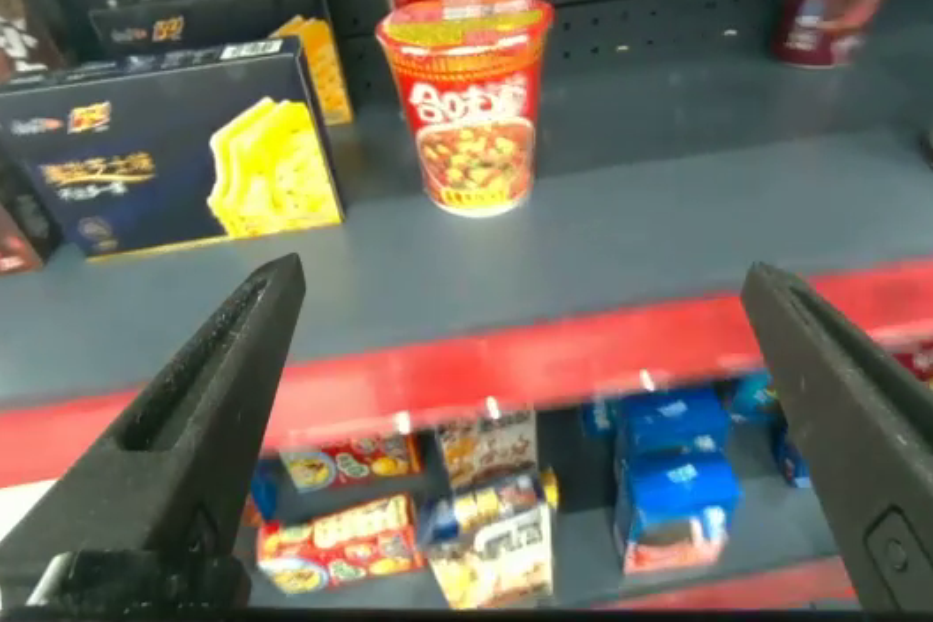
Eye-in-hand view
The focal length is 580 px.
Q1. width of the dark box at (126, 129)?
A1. 0.103 m.

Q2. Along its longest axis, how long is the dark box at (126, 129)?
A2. 0.159 m.

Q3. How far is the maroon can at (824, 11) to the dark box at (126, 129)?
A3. 0.489 m.

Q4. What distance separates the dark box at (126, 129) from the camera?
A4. 0.297 m.

